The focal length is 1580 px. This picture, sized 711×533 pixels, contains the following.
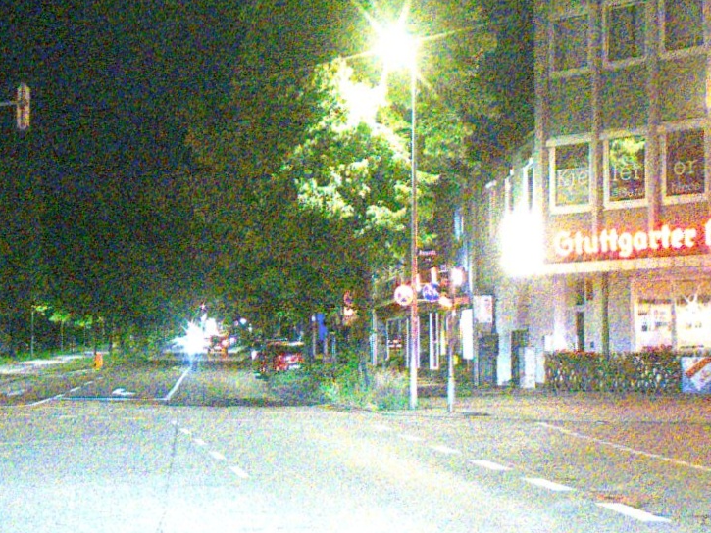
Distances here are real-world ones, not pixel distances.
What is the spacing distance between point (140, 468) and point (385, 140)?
69.1 ft

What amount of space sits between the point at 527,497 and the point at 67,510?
4.83 metres

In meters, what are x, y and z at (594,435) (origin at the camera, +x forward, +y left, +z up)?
(27.01, -3.97, -2.70)

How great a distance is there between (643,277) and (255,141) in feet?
34.8

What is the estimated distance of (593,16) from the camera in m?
40.4

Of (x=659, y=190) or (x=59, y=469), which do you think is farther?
(x=659, y=190)

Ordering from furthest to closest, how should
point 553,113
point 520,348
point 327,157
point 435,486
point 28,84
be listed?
point 520,348 > point 553,113 > point 327,157 > point 28,84 > point 435,486

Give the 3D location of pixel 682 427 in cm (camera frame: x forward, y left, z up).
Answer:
(2907, -582, -276)

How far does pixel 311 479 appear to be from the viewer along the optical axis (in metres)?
18.2

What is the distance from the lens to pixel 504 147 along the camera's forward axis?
4937 centimetres

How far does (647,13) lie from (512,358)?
1543 centimetres

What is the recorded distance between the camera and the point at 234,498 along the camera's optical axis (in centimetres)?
1532

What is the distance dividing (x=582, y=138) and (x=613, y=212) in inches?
78.5

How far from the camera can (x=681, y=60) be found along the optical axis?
128ft

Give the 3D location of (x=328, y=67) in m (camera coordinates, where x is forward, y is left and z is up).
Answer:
(37.70, 0.68, 4.48)

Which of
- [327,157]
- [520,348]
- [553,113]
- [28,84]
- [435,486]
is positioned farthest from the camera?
[520,348]

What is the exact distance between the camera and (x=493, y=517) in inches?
562

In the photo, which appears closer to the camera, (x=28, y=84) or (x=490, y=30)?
(x=28, y=84)

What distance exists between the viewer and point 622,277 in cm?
4250

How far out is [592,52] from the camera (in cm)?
4055

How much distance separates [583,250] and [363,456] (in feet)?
62.1

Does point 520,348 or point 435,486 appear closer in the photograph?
point 435,486

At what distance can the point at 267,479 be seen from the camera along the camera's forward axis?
17825 millimetres
